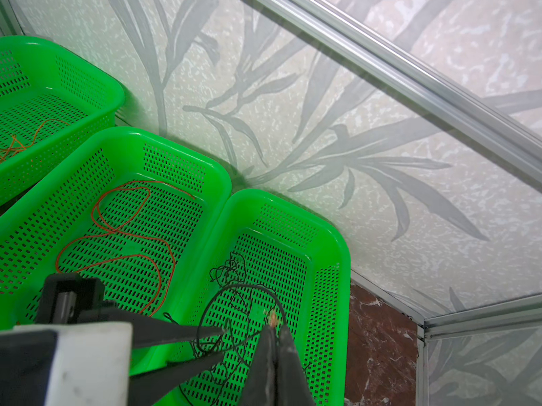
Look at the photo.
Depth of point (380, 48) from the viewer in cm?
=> 25.9
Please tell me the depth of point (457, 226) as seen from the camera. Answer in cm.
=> 39.3
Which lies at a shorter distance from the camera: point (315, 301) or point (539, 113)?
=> point (539, 113)
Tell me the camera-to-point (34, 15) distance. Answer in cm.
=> 49.8
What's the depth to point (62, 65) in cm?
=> 51.5
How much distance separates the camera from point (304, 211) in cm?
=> 47.7
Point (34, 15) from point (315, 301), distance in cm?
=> 82.5
